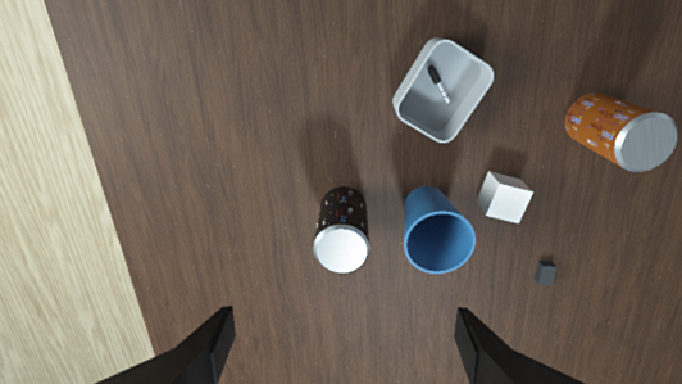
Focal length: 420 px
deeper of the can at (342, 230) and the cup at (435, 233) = cup
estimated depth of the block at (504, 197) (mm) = 536
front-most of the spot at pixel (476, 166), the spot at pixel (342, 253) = spot at pixel (342, 253)
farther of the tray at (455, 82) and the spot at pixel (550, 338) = spot at pixel (550, 338)
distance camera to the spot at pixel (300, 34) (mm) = 508
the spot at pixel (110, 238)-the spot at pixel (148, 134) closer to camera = spot at pixel (148, 134)
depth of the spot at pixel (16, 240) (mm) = 1636
